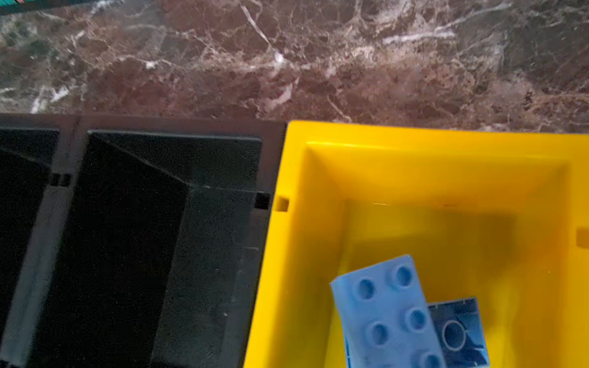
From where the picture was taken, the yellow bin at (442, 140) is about 0.124 meters away.
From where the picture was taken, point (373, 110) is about 0.226 meters away.
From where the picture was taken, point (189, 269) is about 0.237 meters away.
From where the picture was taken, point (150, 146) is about 0.195 meters away.
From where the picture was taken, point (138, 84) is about 0.317 meters away.
